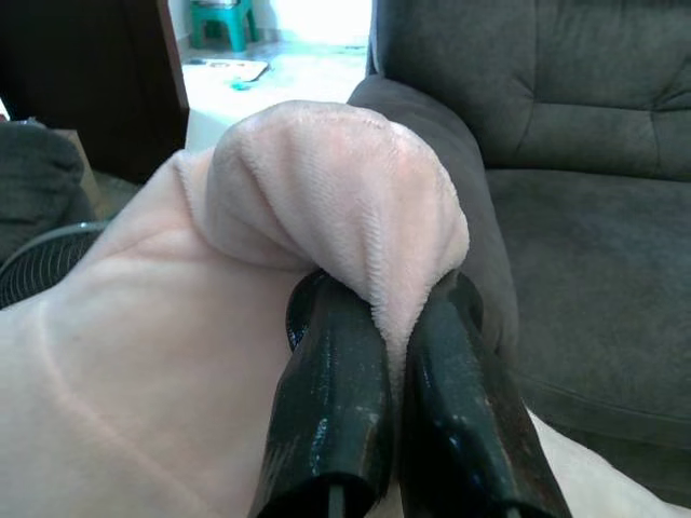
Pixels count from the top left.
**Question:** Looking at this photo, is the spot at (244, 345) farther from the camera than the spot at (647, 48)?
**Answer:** Nope.

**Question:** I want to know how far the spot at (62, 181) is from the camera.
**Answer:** 0.60 m.

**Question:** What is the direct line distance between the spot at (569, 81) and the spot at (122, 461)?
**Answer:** 0.91 m.

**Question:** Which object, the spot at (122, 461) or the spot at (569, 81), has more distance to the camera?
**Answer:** The spot at (569, 81).

